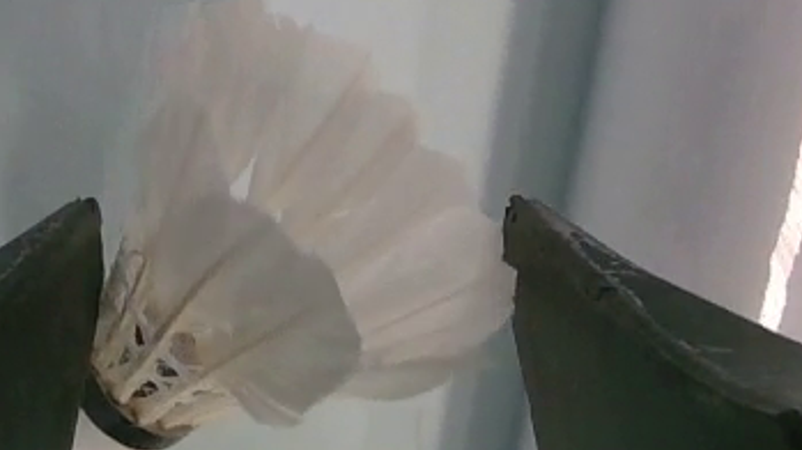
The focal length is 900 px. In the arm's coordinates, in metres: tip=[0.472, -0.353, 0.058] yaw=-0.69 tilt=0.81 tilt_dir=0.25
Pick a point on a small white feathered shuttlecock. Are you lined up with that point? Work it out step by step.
Small white feathered shuttlecock: pixel (309, 164)
Where the gripper would land if lowered straight down: (294, 222)
Gap right in the image ~ 0.006 m
Gap up in the image ~ 0.007 m
Image right, in the arm's axes = (cos(yaw), sin(yaw)) = (cos(-0.69), sin(-0.69)) = (0.771, -0.637)
Image up, in the arm's axes = (-sin(yaw), cos(yaw)) = (0.637, 0.771)
Move = gap right * image right + gap up * image up = 0.006 * (0.771, -0.637) + 0.007 * (0.637, 0.771) = (0.009, 0.002) m
Goal = tip + move = (0.472, -0.353) + (0.009, 0.002) = (0.481, -0.351) m
Length of the move = sqrt(0.009**2 + 0.002**2) = 0.009 m
Lined up (within 0.02 m)? 0.009 < 0.02, so yes
